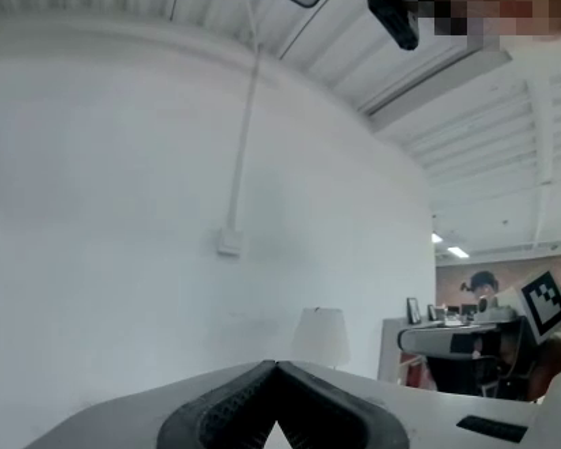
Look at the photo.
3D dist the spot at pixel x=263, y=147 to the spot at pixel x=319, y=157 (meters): 0.339
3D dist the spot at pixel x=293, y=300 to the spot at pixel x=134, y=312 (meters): 0.608
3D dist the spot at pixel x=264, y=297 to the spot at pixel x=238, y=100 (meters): 0.924
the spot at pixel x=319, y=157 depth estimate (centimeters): 112.4
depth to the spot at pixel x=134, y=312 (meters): 0.526
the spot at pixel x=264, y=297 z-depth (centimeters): 76.9
